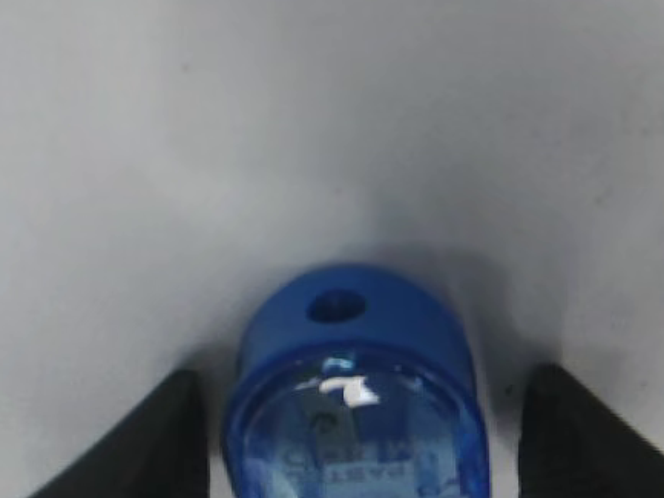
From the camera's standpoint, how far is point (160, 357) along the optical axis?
0.387 feet

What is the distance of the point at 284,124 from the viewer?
3.84 inches

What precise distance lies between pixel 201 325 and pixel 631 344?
6.5 cm

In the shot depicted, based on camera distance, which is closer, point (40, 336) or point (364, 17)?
point (364, 17)

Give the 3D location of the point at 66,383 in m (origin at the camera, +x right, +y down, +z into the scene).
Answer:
(-0.041, 0.021, 0.121)

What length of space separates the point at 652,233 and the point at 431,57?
0.040 meters

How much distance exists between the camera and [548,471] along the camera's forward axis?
10.3 cm

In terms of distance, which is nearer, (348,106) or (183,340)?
(348,106)

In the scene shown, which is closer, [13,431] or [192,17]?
[192,17]

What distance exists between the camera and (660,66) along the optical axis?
9.1 cm

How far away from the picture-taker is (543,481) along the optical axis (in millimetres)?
105

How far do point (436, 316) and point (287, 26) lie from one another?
0.145 ft

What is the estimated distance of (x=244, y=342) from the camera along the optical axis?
0.364 ft

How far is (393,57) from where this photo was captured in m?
0.092

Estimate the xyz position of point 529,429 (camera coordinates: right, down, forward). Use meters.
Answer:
(0.029, 0.027, 0.111)

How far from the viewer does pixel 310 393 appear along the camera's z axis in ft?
0.321

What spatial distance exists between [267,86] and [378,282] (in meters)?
0.031

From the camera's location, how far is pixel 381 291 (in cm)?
10.4

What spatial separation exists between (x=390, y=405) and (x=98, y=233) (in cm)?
4.7

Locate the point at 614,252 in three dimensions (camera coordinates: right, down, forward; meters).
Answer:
(0.040, 0.000, 0.105)
